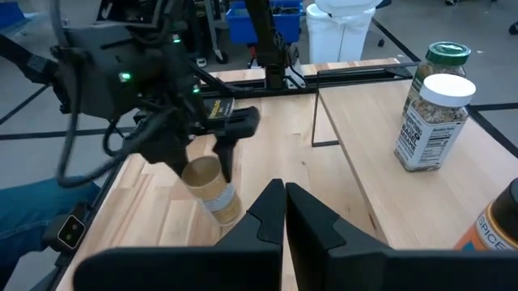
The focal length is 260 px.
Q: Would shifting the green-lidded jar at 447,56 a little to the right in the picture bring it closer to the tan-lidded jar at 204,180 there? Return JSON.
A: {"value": "no"}
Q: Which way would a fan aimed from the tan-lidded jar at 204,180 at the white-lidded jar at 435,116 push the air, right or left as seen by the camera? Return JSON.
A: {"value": "right"}
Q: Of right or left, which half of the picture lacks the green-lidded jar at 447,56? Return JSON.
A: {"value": "left"}
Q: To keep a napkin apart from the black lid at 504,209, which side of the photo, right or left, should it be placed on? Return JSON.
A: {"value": "left"}
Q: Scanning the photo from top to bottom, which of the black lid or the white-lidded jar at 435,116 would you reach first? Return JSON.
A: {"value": "the white-lidded jar"}
